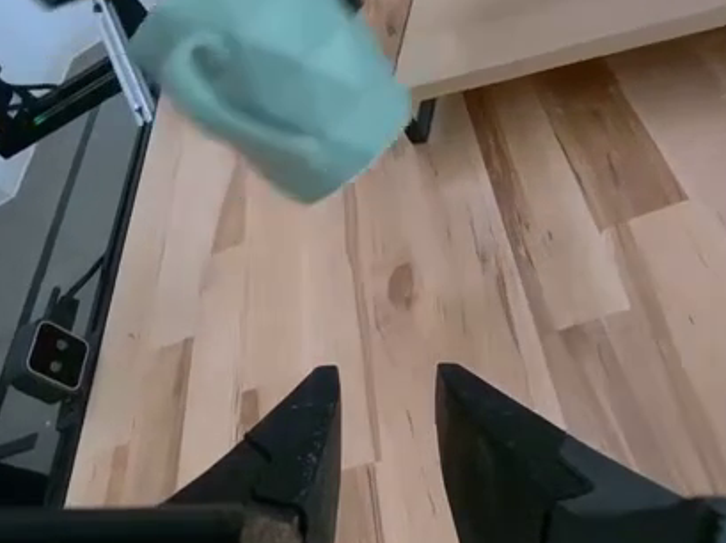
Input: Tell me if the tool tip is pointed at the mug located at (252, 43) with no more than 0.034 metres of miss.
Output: No
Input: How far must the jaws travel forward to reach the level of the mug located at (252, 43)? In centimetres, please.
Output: 13.0
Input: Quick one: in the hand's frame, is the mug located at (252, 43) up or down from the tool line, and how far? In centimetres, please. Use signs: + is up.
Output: 6.7
